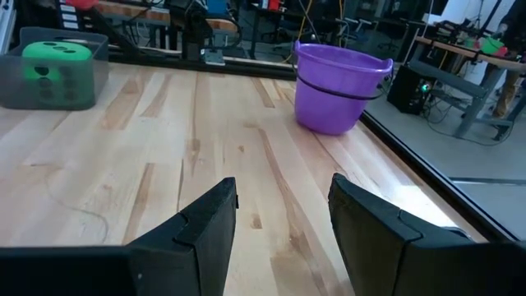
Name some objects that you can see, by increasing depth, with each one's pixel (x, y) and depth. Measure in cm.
1. gray plastic bin: [49, 68], 37.6 cm
2. green dice: [57, 75], 38.4 cm
3. purple bucket: [334, 85], 41.7 cm
4. office chair: [325, 30], 390.1 cm
5. office chair: [394, 32], 437.1 cm
6. office chair: [359, 35], 444.2 cm

